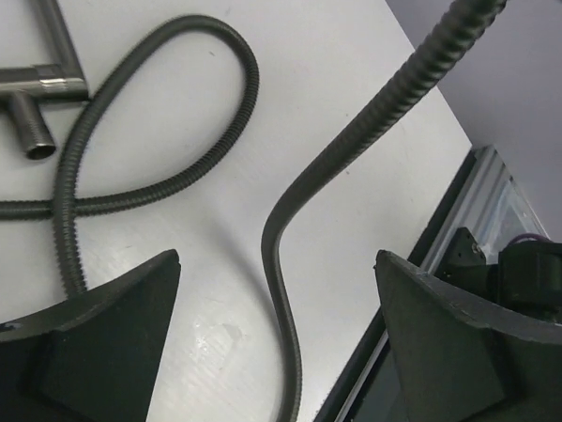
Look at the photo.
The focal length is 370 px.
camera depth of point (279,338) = 0.328 m
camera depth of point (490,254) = 0.562 m
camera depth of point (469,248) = 0.511 m
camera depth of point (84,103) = 0.274 m
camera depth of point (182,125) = 0.318 m
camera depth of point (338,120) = 0.431 m
